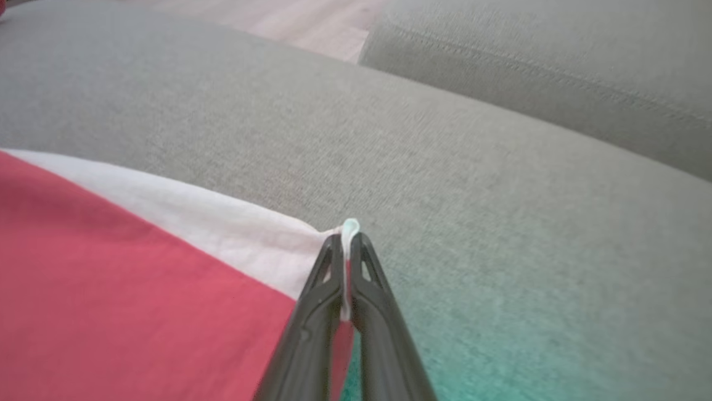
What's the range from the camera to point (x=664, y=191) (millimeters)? 156
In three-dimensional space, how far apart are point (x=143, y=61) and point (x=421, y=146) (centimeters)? 21.4
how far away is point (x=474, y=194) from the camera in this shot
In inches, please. 5.6
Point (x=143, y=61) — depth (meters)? 0.221
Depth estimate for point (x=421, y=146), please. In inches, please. 6.4
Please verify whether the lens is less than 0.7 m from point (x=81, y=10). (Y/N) Y
